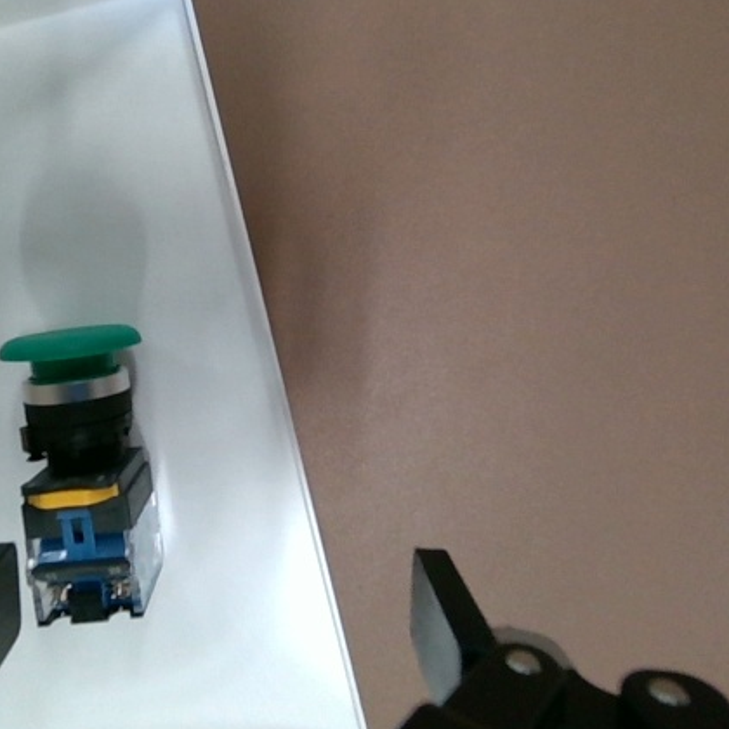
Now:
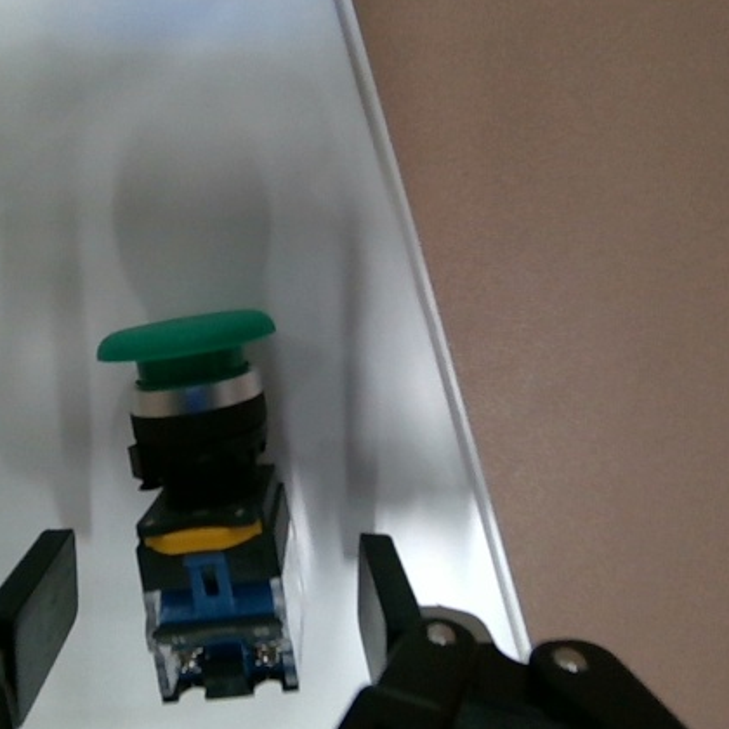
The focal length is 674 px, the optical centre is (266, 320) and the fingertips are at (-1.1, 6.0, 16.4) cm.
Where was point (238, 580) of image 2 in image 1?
[99, 531]
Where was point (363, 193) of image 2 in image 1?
[215, 233]
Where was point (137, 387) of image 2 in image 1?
[30, 382]
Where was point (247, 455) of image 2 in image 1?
[113, 436]
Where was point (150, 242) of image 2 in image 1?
[49, 261]
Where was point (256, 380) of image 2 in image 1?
[124, 379]
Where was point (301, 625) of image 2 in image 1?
[156, 570]
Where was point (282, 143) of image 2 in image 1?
[154, 189]
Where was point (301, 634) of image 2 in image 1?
[154, 576]
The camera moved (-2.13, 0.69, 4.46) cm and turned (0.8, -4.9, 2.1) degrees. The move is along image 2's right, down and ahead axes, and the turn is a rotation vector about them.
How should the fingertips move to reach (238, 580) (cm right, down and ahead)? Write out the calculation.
In image 1: (99, 531)
Lens distortion: small
Corrected for the turn = (99, 531) rotated by (-0.8, 4.9, -2.1) degrees = (166, 543)
Shift in x = 166 − 238 = -72 px
Pixels from centre = 166 − 266 = -100 px
Depth = (focal length × move right − pixels from centre × move ahead) ÷ shift = (674 × (-2.13) − (-100) × 4.46) ÷ (-72) = (-1435.62 − (-446)) ÷ (-72) = -989.62 ÷ (-72) = 13.7 cm
Right of the camera = (x − centre x) × depth ÷ focal length = (238 − 266) × 13.7 ÷ 674 = -0.6 cm
Down from the camera = (y − centre y) × depth ÷ focal length = (580 − 320) × 13.7 ÷ 674 = 5.3 cm
From the fingertips = (right, down, depth) − fingertips = (-0.6, 5.3, 13.7) − (-1.1, 6.0, 16.4) = (0.5, -0.7, -2.7) cm
Between the fingers? yes
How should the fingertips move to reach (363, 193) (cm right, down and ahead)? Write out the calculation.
In image 1: (215, 233)
Lens distortion: small
Corrected for the turn = (215, 233) rotated by (-0.8, 4.9, -2.1) degrees = (270, 244)
Shift in x = 270 − 363 = -93 px
Pixels from centre = 270 − 266 = 4 px
Depth = (focal length × move right − pixels from centre × move ahead) ÷ shift = (674 × (-2.13) − 4 × 4.46) ÷ (-93) = (-1435.62 − 17.84) ÷ (-93) = -1453.46 ÷ (-93) = 15.6 cm
Right of the camera = (x − centre x) × depth ÷ focal length = (363 − 266) × 15.6 ÷ 674 = 2.2 cm
Down from the camera = (y − centre y) × depth ÷ focal length = (193 − 320) × 15.6 ÷ 674 = -2.9 cm
From the fingertips = (right, down, depth) − fingertips = (2.2, -2.9, 15.6) − (-1.1, 6.0, 16.4) = (3.3, -8.9, -0.8) cm
Between the fingers? no
